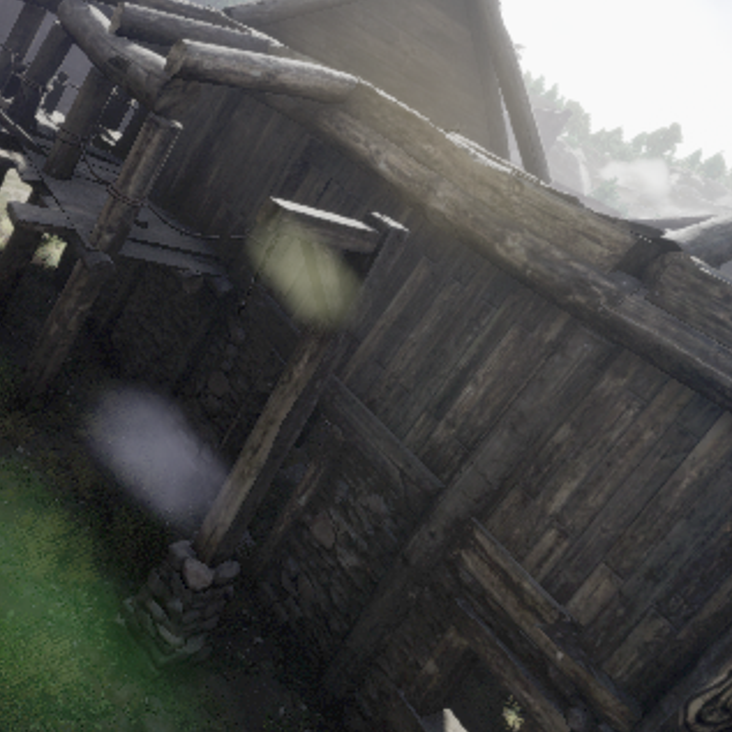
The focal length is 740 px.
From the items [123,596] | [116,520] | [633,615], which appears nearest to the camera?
[633,615]

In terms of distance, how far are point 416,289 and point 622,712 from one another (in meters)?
4.35

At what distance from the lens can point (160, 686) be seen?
6902mm

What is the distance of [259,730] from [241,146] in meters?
7.79

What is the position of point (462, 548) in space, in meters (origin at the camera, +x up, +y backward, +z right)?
(-1.71, -7.28, 0.85)

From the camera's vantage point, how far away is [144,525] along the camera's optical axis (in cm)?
886

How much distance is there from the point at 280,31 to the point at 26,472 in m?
9.44

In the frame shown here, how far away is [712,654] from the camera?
5886 millimetres

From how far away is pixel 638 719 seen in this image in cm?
617

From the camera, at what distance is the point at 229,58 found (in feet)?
27.2

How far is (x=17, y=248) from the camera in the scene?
10.6 meters

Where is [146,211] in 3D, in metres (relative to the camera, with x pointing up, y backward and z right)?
(2.37, -10.78, -3.37)

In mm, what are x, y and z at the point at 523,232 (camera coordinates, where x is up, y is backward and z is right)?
(1324, -7560, 1462)

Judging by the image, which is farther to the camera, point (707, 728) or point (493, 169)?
point (493, 169)

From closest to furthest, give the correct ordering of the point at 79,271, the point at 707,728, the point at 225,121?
the point at 707,728 < the point at 79,271 < the point at 225,121

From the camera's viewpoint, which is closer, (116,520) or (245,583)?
(116,520)

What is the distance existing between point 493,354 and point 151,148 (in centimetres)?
455

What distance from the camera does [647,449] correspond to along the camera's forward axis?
21.3 ft

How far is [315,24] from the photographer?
1391 cm

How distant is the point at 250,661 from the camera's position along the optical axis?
7.83 m

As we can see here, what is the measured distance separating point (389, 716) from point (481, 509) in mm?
2260

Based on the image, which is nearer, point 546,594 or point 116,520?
point 546,594

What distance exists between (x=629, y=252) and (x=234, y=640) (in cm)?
558
